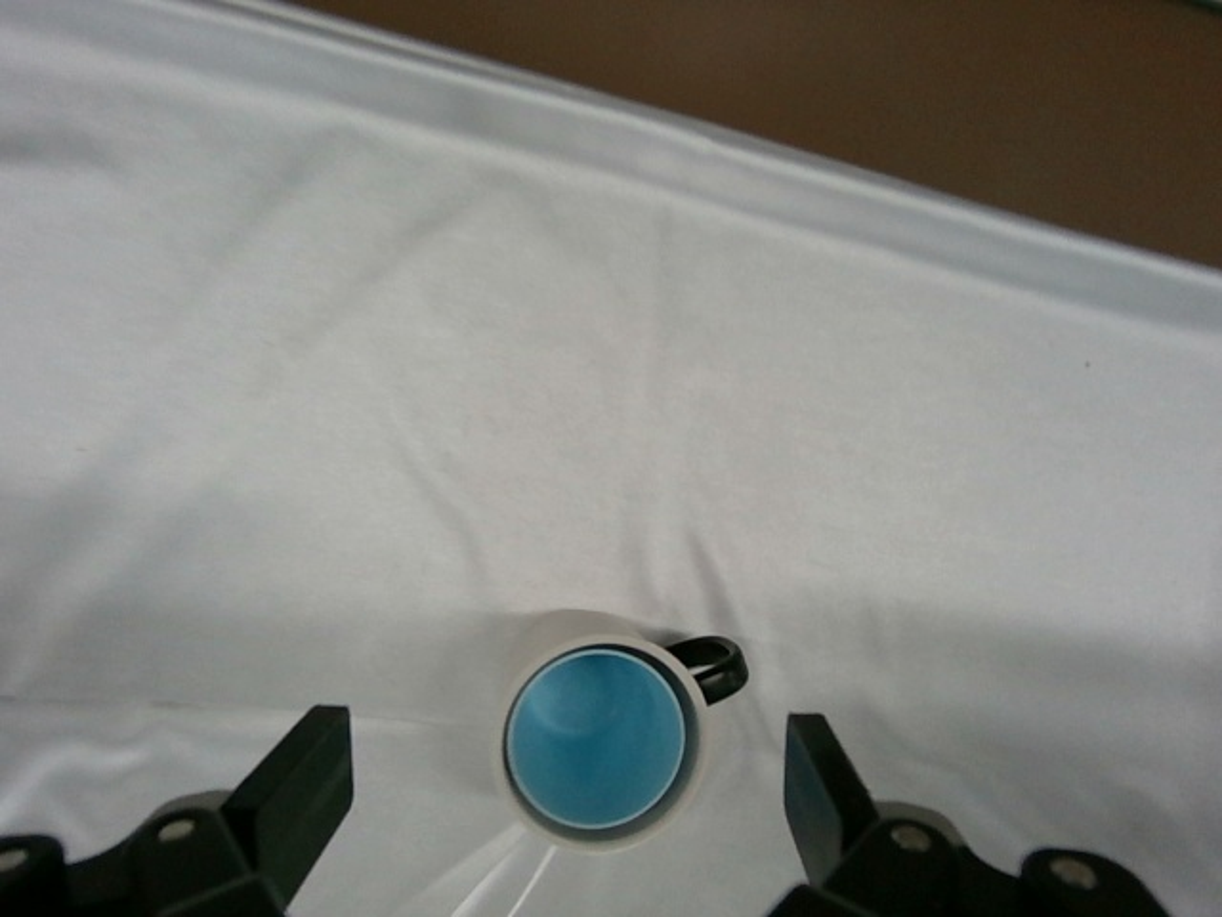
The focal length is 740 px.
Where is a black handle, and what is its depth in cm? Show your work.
Position in the image: (715, 660)
Edge pixels: (696, 638), (735, 692)
Size in the image = sqrt((735 - 696)**2 + (692 - 638)**2) = 67 px
Real size ~ 3.4 cm
Depth = focal length * real size / size in the image = 740 * 3.4 / 67 = 37.6 cm
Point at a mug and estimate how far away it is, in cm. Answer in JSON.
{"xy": [600, 753], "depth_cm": 37.3}
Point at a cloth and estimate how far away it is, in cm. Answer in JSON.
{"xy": [405, 348], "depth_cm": 38.7}
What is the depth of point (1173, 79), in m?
0.468
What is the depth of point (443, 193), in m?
0.392
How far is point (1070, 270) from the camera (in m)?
0.454
